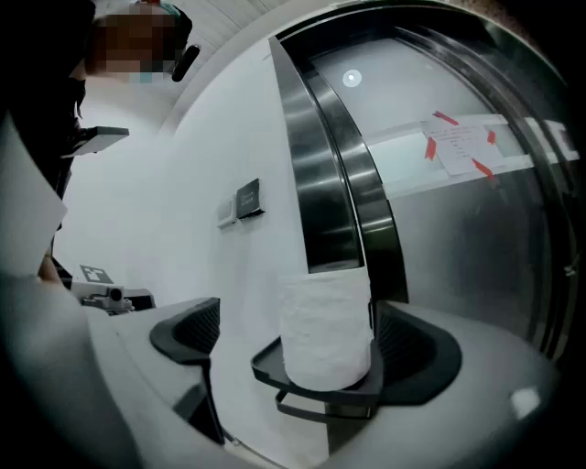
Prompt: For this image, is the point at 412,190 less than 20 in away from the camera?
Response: yes

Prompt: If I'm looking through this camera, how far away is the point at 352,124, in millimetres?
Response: 411 mm

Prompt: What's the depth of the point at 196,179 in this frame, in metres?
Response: 0.544 m

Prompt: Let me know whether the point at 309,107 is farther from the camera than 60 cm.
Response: no

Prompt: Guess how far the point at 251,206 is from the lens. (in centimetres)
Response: 32.9 cm

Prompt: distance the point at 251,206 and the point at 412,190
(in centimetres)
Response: 45.1 cm

